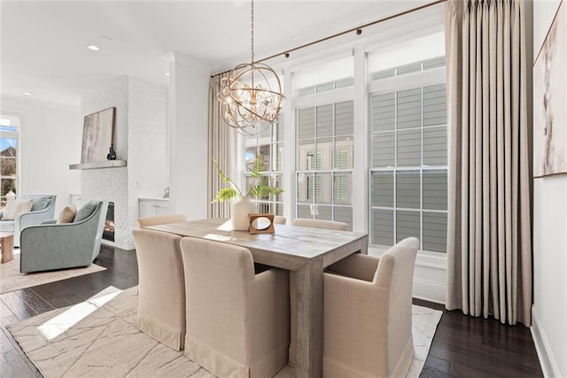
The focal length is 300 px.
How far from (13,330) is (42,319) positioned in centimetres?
21

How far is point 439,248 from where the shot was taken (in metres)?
3.12

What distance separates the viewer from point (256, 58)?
14.1ft

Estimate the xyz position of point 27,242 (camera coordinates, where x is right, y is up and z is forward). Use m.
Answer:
(-3.12, -0.65, 3.69)

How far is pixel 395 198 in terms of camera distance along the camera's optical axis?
335cm

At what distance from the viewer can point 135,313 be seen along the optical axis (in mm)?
2680

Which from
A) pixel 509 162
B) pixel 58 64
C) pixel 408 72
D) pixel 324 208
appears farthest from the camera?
pixel 58 64

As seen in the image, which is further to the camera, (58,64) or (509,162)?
(58,64)

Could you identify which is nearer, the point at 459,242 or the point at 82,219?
the point at 459,242

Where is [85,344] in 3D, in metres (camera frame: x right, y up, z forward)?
(-1.41, -1.11, 2.17)

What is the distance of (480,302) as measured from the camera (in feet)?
8.64

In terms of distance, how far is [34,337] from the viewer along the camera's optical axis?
2.26 m

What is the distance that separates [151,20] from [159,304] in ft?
10.0

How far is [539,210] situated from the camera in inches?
86.4

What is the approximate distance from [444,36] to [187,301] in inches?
128

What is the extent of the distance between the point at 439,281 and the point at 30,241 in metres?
4.68

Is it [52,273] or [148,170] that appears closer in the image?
[52,273]

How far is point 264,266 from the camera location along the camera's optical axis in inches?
99.3

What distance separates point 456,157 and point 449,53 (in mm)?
939

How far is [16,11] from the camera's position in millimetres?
3252

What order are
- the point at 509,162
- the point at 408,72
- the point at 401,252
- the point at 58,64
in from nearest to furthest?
the point at 401,252
the point at 509,162
the point at 408,72
the point at 58,64

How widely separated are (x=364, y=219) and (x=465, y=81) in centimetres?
166

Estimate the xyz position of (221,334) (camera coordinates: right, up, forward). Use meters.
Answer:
(-0.37, -0.86, 1.80)
